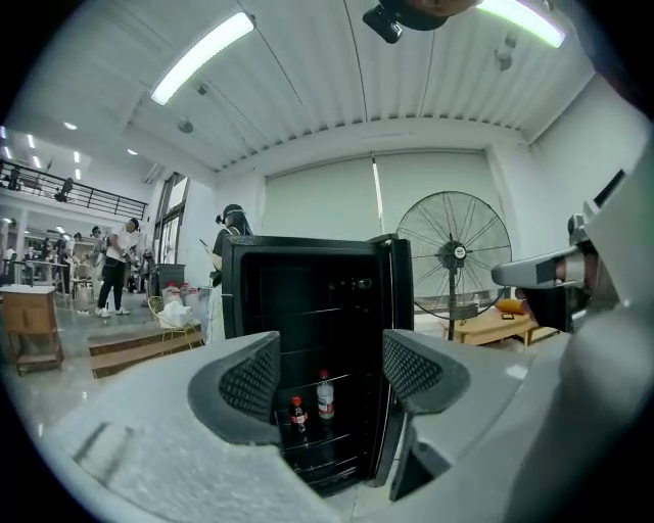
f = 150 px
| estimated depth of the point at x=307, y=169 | 2.1 meters |
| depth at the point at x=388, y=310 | 0.3 meters |
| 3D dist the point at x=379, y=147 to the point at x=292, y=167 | 1.3 meters |
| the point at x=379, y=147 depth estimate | 1.8 meters |
